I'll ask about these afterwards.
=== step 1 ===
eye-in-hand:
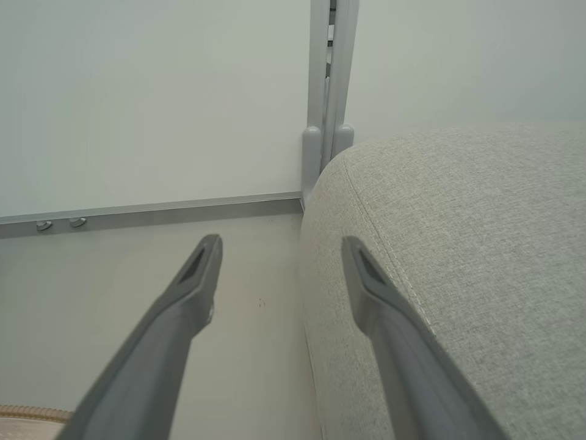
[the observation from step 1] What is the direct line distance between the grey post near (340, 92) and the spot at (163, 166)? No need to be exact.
about 38 centimetres
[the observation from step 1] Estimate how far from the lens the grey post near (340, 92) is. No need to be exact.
about 56 centimetres
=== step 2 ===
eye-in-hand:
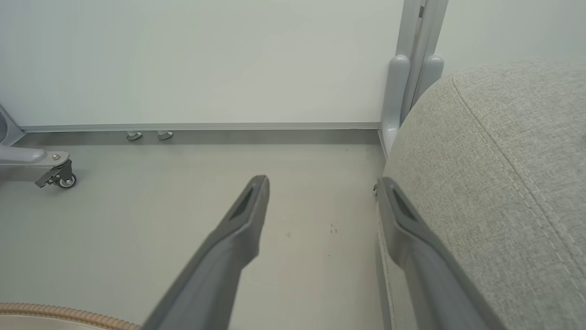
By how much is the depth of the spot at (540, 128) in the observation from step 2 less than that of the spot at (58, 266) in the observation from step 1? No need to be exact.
44 centimetres
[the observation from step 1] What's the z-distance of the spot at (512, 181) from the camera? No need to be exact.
about 23 centimetres
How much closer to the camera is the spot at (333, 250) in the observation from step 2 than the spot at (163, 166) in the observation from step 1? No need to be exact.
14 centimetres
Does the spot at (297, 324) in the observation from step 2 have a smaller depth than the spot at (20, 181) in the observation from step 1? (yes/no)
yes
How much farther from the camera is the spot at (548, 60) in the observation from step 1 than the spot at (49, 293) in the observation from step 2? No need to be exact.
12 centimetres
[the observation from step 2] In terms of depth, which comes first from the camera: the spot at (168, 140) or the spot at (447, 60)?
the spot at (447, 60)
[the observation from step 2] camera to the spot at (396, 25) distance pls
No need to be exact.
about 46 centimetres
